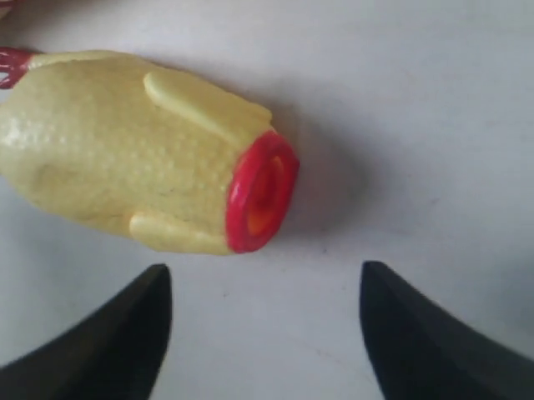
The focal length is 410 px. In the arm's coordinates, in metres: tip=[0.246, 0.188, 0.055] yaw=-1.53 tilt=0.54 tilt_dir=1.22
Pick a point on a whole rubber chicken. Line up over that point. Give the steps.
Whole rubber chicken: at (123, 145)
Where the gripper would land: (337, 235)
Gap right in the picture ≈ -0.061 m
Gap up in the picture ≈ 0.040 m
Picture right, in the arm's axes = (cos(yaw), sin(yaw)) = (cos(-1.53), sin(-1.53)) = (0.041, -0.999)
Picture up, in the arm's axes = (-sin(yaw), cos(yaw)) = (0.999, 0.041)
Move = gap right × picture right + gap up × picture up = -0.061 × (0.041, -0.999) + 0.040 × (0.999, 0.041) = (0.037, 0.063) m
New position = tip + move = (0.246, 0.188) + (0.037, 0.063) = (0.283, 0.251) m
Length of the move = √(0.037² + 0.063²) = 0.073 m
Lined up already (within 0.02 m)? 0.073 ≥ 0.02, so no
